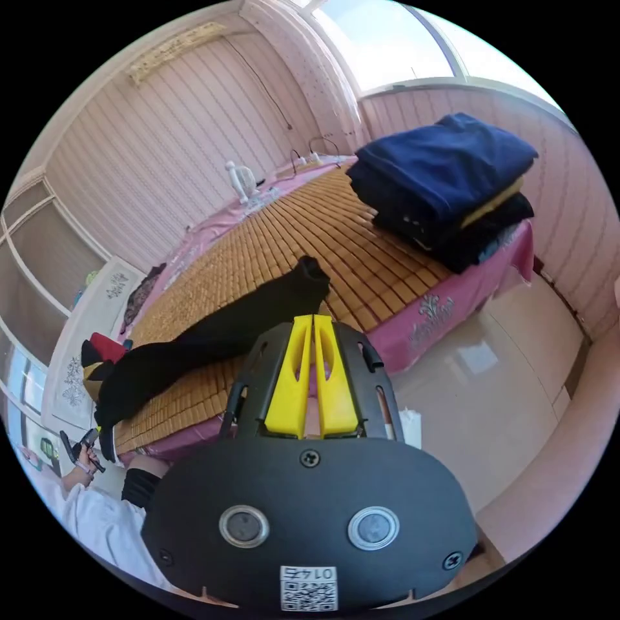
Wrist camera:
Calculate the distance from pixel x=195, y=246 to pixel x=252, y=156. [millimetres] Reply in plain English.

Straight-line distance, pixel x=195, y=246 to pixel x=252, y=156: 1072 millimetres.

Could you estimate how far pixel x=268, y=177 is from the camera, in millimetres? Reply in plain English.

The camera sees pixel x=268, y=177 at a depth of 1205 millimetres.

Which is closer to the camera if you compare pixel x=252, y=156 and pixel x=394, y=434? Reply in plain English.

Between pixel x=252, y=156 and pixel x=394, y=434, the lens is nearest to pixel x=394, y=434.

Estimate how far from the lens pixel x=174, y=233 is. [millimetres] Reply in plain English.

The estimated depth of pixel x=174, y=233 from the camera is 1414 millimetres.

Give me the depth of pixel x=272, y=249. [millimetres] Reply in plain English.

As far as I can tell, pixel x=272, y=249 is 455 millimetres from the camera.

